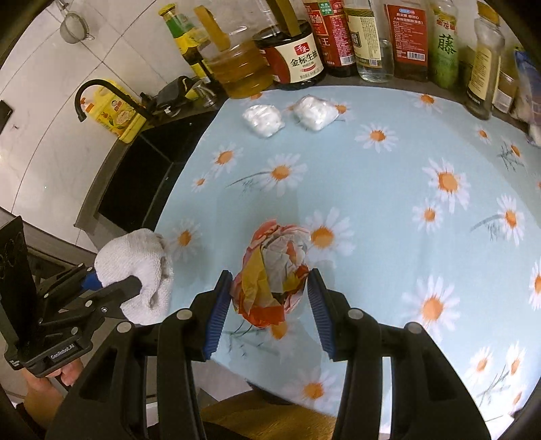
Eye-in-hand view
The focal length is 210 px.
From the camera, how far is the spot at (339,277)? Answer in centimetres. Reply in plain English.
Measured from the camera, the spot at (339,277) is 18.0 centimetres away.
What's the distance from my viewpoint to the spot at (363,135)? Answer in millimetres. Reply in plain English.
The depth of the spot at (363,135) is 224 millimetres.
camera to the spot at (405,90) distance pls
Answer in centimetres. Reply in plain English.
The depth of the spot at (405,90) is 22.1 centimetres.
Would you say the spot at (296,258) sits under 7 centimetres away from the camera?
no
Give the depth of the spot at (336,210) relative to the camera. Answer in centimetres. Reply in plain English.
From where the picture was taken, the spot at (336,210) is about 20.5 centimetres away.
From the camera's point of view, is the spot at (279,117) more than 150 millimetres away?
yes
